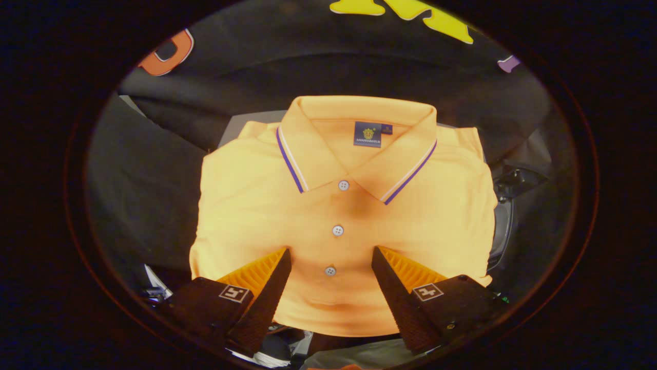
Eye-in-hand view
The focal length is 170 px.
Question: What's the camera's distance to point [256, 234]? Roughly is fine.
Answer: 177 millimeters.

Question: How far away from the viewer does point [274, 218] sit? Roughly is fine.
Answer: 182 millimeters.

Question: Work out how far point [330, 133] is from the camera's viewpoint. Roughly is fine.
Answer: 191 millimeters.

